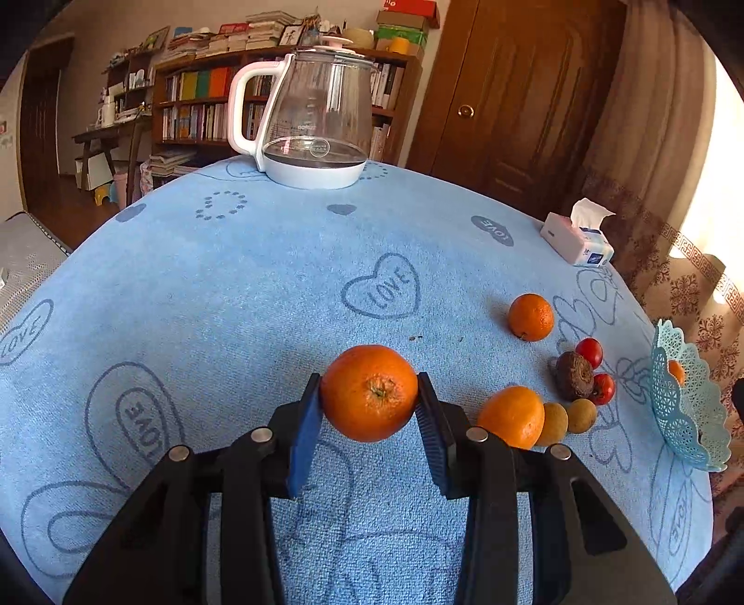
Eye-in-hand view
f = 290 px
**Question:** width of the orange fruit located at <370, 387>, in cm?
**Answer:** 3.8 cm

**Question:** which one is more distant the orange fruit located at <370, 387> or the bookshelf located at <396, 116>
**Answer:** the bookshelf

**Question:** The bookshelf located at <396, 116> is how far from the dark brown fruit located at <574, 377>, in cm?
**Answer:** 115.2 cm

